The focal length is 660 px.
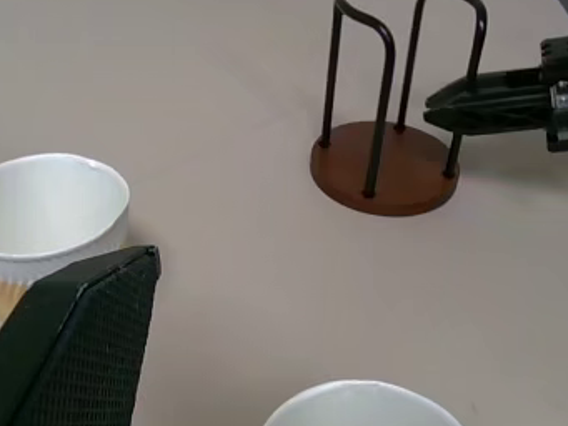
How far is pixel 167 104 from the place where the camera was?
0.499 metres

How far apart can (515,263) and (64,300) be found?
340mm

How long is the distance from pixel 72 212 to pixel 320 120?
0.231 m

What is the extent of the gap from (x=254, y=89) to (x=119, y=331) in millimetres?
450

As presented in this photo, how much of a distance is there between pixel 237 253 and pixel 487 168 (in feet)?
0.610

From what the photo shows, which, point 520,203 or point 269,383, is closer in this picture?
point 269,383

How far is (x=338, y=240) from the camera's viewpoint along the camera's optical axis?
1.273 feet

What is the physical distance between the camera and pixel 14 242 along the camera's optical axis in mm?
289

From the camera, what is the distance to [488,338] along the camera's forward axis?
0.331 metres

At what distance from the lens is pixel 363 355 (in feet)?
1.047

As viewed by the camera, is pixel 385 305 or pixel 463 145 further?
pixel 463 145

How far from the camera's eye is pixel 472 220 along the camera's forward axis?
403 mm

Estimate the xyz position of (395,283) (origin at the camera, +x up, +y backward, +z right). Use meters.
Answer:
(-0.039, -0.360, 0.061)

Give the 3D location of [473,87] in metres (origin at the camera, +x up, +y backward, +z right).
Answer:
(0.075, -0.390, 0.114)

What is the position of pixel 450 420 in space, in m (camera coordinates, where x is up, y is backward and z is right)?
(-0.063, -0.197, 0.051)

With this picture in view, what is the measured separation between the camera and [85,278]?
3.17 inches

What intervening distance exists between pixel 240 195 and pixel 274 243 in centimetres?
4.9

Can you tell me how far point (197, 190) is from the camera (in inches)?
16.57

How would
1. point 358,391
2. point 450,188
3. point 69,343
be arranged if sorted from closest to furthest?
point 69,343, point 358,391, point 450,188

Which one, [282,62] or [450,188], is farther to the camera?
[282,62]

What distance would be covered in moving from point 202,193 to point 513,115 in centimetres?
19.4

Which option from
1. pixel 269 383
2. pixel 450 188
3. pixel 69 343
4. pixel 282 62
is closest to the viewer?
pixel 69 343

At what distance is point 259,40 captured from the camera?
1.938ft
